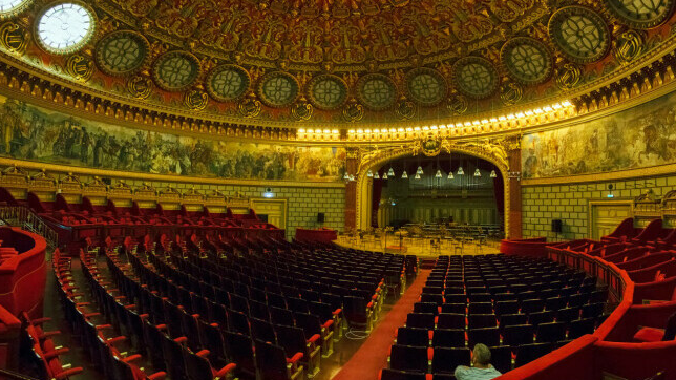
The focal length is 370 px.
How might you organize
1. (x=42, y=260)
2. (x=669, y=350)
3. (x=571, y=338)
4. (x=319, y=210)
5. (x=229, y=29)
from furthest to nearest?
(x=319, y=210) → (x=229, y=29) → (x=42, y=260) → (x=571, y=338) → (x=669, y=350)

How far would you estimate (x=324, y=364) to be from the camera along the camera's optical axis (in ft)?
20.1

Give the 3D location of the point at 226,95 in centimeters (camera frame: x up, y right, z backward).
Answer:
(695, -808, -2756)

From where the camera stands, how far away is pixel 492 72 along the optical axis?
76.5ft

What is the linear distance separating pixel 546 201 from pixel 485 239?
593 centimetres

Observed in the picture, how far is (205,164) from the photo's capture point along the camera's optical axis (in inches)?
1073

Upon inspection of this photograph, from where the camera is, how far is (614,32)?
53.8 feet

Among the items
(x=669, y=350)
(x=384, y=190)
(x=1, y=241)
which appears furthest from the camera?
(x=384, y=190)

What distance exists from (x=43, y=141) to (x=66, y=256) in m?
11.1

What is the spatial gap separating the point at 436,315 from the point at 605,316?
273 cm

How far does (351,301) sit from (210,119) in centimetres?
2263

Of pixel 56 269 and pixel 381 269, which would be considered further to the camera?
pixel 381 269

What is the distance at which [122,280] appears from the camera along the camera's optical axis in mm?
8496

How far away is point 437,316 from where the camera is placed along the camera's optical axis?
639cm

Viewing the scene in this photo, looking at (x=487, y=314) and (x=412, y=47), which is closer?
(x=487, y=314)

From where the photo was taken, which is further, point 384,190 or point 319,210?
point 384,190

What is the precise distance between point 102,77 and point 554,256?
2610cm

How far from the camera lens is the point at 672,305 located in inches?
175

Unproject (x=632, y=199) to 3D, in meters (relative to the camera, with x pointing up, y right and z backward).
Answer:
(-0.44, 12.90, -15.62)

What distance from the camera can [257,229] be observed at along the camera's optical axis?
23610mm

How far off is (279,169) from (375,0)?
45.3 feet

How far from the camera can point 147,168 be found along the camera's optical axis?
81.6 feet

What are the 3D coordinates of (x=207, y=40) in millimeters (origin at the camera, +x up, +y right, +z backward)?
(9625, -8323, -24255)
